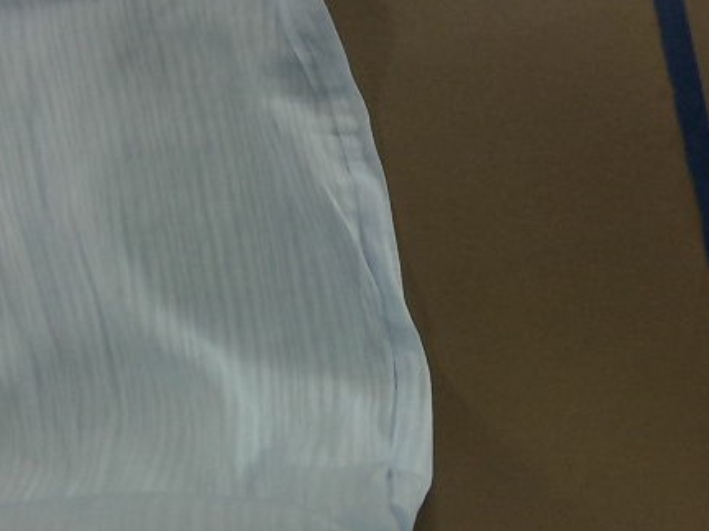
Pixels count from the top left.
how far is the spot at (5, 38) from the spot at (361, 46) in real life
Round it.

14 centimetres

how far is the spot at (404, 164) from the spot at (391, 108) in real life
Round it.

2 centimetres

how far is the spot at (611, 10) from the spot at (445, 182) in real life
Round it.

8 centimetres

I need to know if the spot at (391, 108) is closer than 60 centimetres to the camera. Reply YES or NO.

YES

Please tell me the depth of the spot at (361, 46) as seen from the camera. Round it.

27 centimetres

